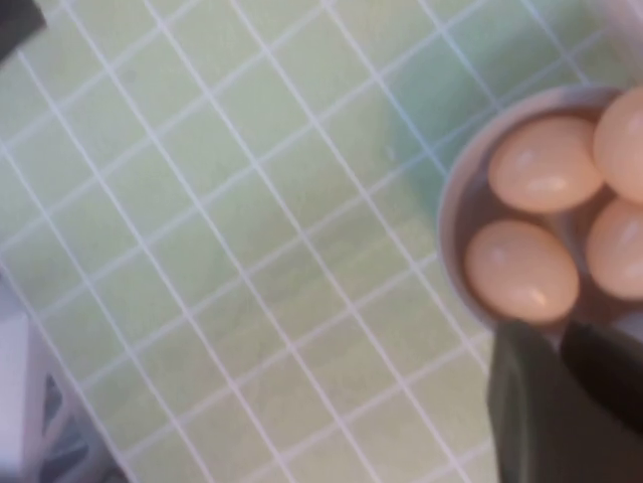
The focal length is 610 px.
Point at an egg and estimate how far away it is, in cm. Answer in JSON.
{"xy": [544, 171], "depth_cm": 26.7}
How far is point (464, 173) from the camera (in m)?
0.29
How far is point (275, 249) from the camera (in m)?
0.33
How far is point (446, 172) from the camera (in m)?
0.32
